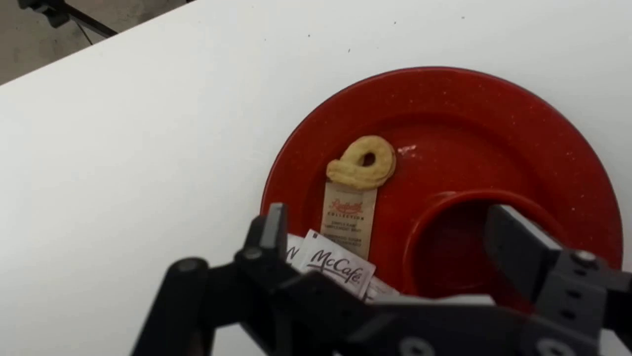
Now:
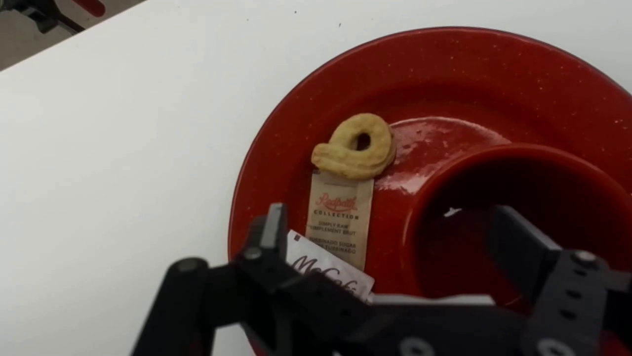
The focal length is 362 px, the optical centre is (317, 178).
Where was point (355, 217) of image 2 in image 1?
[361, 218]
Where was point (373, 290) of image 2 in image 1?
[375, 275]
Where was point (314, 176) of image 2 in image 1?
[327, 184]
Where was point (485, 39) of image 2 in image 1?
[472, 79]
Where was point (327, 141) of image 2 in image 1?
[339, 158]
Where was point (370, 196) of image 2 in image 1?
[373, 201]
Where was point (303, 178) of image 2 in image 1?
[318, 186]
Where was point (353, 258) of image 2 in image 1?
[359, 250]
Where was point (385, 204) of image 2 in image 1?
[386, 208]
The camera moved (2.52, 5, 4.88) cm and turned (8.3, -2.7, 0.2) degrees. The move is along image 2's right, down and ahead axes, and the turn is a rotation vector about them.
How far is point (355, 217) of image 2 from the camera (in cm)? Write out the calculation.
Match in image 1: (361, 218)
Lens distortion: small
Corrected for the turn = (361, 218) rotated by (-8.3, 2.7, -0.2) degrees = (380, 273)
Parallax in y = 273 - 217 = 56 px
Pixels from centre = 273 - 178 = 95 px
Depth = (focal length * move down - pixels from centre * move ahead) / parallax = (362 * 5 - 95 * 4.88) / 56 = (1810 - 463.6) / 56 = 1346.4 / 56 = 24.0 cm
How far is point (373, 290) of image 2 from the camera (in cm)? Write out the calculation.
Match in image 1: (375, 275)
Lens distortion: small
Corrected for the turn = (375, 275) rotated by (-8.3, 2.7, -0.2) degrees = (397, 335)
Parallax in y = 335 - 290 = 45 px
Pixels from centre = 335 - 178 = 157 px
Depth = (focal length * move down - pixels from centre * move ahead) / parallax = (362 * 5 - 157 * 4.88) / 45 = (1810 - 766.16) / 45 = 1043.84 / 45 = 23.2 cm
